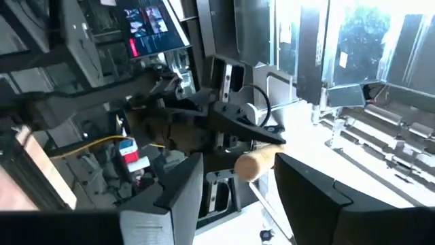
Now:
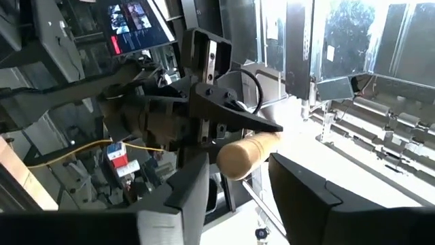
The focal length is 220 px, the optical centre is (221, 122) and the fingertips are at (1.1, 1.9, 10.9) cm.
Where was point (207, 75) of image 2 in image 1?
[223, 94]
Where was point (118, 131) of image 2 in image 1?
[142, 137]
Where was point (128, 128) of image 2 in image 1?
[152, 136]
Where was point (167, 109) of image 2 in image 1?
[188, 122]
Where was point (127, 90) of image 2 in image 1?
[149, 102]
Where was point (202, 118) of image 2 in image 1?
[218, 130]
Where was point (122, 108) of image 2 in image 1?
[147, 118]
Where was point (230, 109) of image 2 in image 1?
[242, 124]
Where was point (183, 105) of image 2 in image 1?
[203, 119]
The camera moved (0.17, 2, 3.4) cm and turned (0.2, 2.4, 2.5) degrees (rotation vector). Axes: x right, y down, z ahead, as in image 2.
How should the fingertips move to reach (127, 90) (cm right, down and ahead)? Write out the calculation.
Match in image 1: (149, 102)
Lens distortion: small
Without the rotation = (149, 102) rotated by (-0.2, -2.4, -2.5) degrees = (138, 106)
Disparity in y = 106 - 90 = 16 px
Pixels from centre = 106 - 122 = -16 px
Depth = (focal length * move down - pixels from centre * move ahead) / disparity = (220 * 2 - (-16) * 3.4) / 16 = (440 - (-54.4)) / 16 = 494.4 / 16 = 30.9 cm
Right of the camera ≈ -13.4 cm
Down from the camera ≈ -4.4 cm
From the fingertips = (right, down, depth) - fingertips = (-13.4, -4.4, 30.9) - (1.1, 1.9, 10.9) = (-14.5, -6.3, 20.0) cm
Would the fingertips close on that exact spot? no
